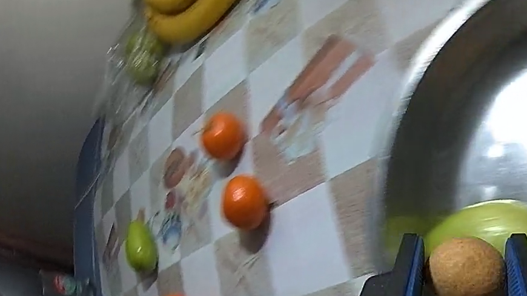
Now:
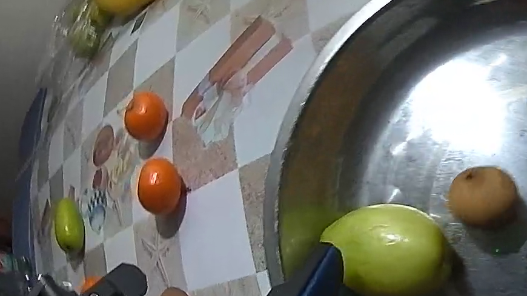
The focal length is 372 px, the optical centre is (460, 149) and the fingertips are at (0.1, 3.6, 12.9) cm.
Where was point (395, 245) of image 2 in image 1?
[502, 236]
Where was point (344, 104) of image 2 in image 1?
[437, 112]
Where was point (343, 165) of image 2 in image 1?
[441, 170]
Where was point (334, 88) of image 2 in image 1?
[427, 97]
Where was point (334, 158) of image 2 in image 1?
[431, 164]
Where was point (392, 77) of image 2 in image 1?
[479, 83]
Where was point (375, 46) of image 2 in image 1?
[462, 55]
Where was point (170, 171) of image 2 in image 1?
[254, 187]
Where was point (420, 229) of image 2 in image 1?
[524, 220]
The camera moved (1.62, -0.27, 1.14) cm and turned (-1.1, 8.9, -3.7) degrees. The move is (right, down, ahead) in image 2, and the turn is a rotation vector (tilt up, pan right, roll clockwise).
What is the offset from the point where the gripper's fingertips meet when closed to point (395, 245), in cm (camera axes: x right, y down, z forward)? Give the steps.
In image 1: (502, 236)
Lens distortion: too large to triangulate
Depth by eye ≈ 12.6 cm
Right of the camera ≈ -2.3 cm
Down from the camera ≈ 3.4 cm
Offset = (right, down, depth) - fingertips = (-2.3, 3.4, 12.6) - (0.1, 3.6, 12.9) = (-2.4, -0.2, -0.3) cm
Is that point where the fingertips would close? maybe
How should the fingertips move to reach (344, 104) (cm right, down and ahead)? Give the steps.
In image 1: (437, 112)
Lens distortion: too large to triangulate
Depth by eye ≈ 16.3 cm
Right of the camera ≈ -5.3 cm
Down from the camera ≈ -2.1 cm
Offset = (right, down, depth) - fingertips = (-5.3, -2.1, 16.3) - (0.1, 3.6, 12.9) = (-5.4, -5.7, 3.4) cm
Is that point where the fingertips would close? no
